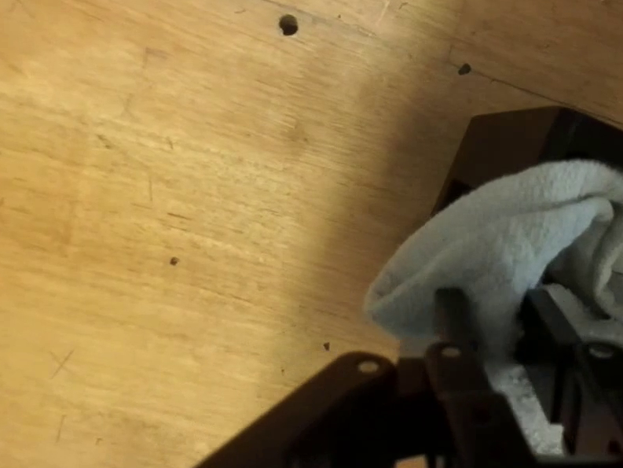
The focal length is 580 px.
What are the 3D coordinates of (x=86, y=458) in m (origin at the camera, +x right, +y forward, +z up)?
(-0.124, 0.338, -0.125)

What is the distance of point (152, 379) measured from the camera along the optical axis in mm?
327

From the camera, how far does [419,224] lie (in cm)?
30.2

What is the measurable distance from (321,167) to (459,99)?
79 millimetres

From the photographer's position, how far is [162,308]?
320 mm

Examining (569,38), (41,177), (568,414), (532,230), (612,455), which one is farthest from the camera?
(41,177)

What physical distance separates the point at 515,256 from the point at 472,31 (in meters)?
0.166

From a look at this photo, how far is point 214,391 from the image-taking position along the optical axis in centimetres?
32.6

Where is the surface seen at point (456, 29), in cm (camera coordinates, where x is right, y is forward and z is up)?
(7.2, 28.4, 10.2)

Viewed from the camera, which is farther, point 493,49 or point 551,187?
point 493,49

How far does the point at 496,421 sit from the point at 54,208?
0.278 m

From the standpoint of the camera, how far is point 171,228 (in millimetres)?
312

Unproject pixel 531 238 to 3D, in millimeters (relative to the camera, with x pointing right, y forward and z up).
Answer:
(64, 160, -1)

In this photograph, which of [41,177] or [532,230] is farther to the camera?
[41,177]

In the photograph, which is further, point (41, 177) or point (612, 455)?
point (41, 177)

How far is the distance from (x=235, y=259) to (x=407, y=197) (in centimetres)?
9.7

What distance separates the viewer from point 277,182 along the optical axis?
0.997 feet

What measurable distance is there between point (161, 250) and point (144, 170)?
0.138 ft

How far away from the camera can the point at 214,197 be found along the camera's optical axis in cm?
30.7

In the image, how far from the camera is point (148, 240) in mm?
314

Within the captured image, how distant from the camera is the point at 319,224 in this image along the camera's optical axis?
30.6cm

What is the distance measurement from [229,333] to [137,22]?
6.39 inches

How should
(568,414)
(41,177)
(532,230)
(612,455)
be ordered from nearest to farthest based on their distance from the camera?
(612,455)
(568,414)
(532,230)
(41,177)
